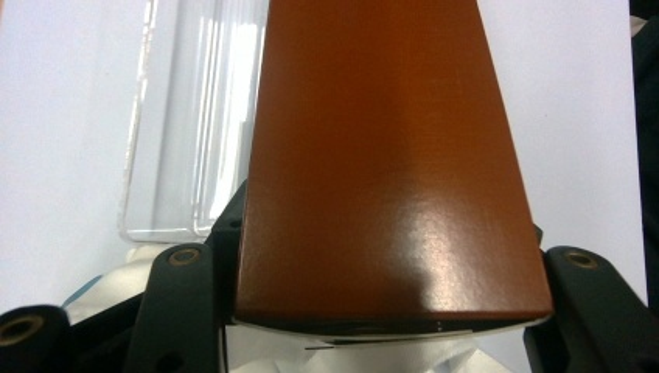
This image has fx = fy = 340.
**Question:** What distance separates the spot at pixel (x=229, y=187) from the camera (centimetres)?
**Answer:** 25.0 cm

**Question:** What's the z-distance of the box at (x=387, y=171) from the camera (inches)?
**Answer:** 3.0 in

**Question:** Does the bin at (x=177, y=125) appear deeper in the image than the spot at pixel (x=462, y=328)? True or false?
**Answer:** True

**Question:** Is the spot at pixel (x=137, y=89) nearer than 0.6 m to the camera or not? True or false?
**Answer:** True

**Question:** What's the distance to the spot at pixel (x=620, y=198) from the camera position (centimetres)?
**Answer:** 22.4 cm

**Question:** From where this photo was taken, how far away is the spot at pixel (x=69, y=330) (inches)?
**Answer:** 2.4 in

